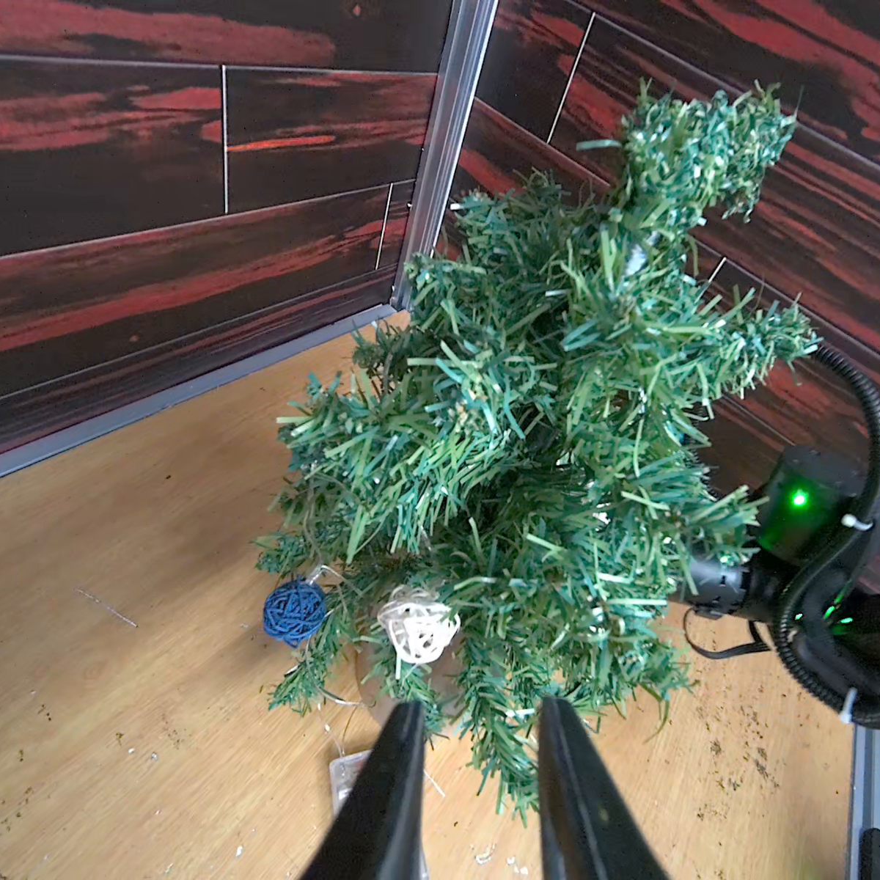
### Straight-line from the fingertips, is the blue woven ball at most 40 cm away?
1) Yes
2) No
1

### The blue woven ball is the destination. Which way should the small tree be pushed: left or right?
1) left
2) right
1

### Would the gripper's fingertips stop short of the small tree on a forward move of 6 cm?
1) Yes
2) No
1

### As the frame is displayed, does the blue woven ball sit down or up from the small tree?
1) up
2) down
2

